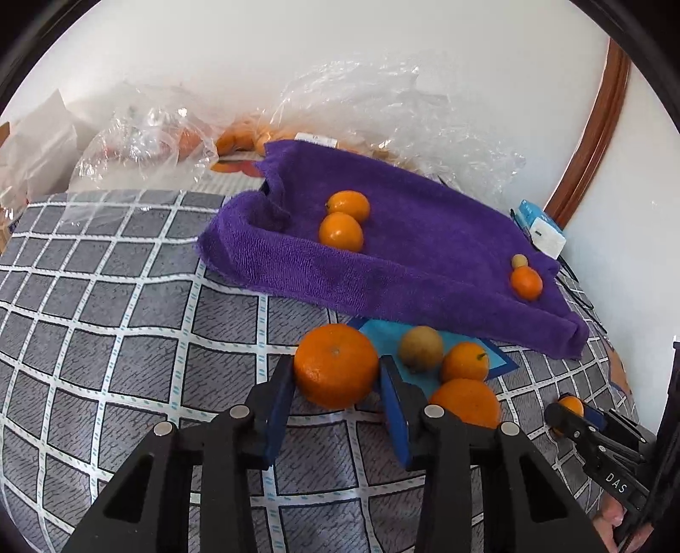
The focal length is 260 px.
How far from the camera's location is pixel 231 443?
0.200 feet

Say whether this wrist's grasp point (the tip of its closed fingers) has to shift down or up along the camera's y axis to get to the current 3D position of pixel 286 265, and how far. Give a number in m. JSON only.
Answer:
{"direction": "up", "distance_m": 0.051}

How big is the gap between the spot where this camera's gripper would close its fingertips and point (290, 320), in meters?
0.037

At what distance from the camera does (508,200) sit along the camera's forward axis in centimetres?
48.6

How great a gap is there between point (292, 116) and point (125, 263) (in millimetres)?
289

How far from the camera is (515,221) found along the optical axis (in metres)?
0.421

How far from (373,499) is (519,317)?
0.555ft

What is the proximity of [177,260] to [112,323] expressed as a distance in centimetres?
6.0

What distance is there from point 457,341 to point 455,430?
11.9 centimetres

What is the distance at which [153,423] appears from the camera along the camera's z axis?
0.281ft

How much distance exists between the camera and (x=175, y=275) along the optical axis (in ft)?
0.459

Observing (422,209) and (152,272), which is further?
(422,209)

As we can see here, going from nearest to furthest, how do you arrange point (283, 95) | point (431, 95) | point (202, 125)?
1. point (202, 125)
2. point (283, 95)
3. point (431, 95)

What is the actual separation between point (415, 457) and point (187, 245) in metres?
0.178

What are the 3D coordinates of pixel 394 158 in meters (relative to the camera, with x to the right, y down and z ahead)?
(0.085, -0.197, 0.331)

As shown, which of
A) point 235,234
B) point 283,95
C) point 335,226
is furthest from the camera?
point 283,95

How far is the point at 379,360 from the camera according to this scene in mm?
116

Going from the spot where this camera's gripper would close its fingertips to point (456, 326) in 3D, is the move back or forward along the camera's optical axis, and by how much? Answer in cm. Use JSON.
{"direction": "forward", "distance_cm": 4.2}

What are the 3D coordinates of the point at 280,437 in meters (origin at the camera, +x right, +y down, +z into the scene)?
(-0.019, 0.048, 0.079)

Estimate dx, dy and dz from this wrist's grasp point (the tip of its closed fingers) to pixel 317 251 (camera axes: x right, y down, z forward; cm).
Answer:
(-1.0, -5.8, 0.9)

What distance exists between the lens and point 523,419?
140 millimetres

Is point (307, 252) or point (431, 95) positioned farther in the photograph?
point (431, 95)

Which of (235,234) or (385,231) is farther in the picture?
(385,231)

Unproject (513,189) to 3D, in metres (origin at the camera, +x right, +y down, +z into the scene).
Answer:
(0.414, -0.245, 0.468)

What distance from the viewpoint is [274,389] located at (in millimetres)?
90

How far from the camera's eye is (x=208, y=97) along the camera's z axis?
0.296 meters

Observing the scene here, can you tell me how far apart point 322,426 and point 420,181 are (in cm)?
30.0
